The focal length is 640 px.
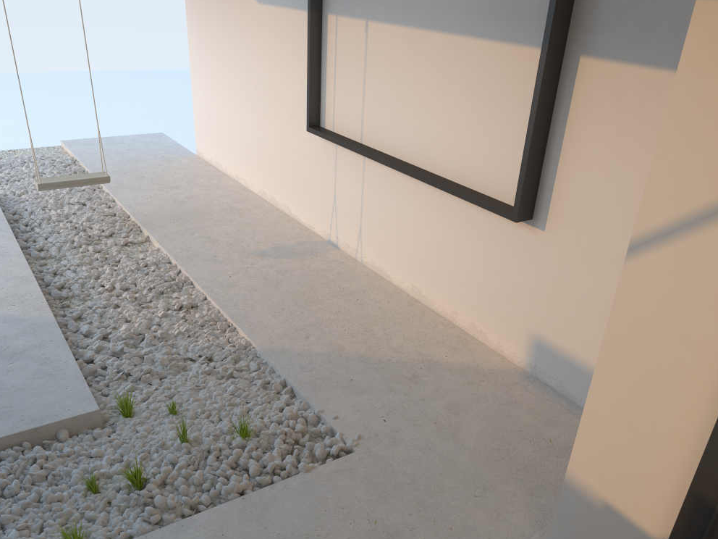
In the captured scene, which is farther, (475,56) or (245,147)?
(245,147)

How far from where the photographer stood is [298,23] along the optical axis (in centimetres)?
444

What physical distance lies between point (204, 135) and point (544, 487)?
16.3ft

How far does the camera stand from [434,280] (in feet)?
12.1

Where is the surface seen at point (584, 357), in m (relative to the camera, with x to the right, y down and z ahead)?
(1.02, 0.40, 2.86)

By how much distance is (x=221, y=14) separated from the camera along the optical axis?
17.8 ft

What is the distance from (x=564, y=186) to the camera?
110 inches

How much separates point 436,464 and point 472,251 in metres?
1.26

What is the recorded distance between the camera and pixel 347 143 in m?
4.02

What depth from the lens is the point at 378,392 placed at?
2955mm

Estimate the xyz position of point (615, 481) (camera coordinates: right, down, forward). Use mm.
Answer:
(743, 611, 1798)

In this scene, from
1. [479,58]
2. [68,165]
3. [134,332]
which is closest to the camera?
[479,58]

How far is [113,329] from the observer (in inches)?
136

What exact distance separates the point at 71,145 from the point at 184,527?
5551 millimetres

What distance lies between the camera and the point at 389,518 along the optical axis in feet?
7.33

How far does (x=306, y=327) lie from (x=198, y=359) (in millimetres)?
612

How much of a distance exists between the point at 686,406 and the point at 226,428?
5.82 feet

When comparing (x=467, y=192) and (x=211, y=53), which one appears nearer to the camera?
(x=467, y=192)

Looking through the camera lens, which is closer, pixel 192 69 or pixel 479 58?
pixel 479 58

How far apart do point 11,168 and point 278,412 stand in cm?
453

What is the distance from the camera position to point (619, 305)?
170cm

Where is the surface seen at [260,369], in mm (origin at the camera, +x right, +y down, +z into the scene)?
(-496, 498, 3175)

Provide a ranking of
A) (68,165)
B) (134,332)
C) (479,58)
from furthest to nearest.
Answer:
(68,165) > (134,332) > (479,58)
